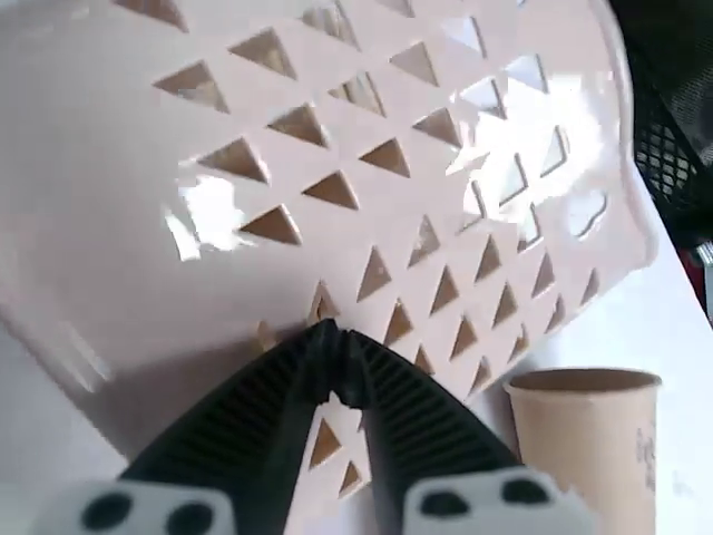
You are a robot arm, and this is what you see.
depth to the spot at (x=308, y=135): 0.130 meters
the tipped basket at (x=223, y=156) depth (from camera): 0.119 meters
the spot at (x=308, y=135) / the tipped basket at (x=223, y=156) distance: 0.023 meters
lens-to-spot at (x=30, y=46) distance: 0.099 meters
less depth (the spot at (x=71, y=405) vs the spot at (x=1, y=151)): the spot at (x=1, y=151)
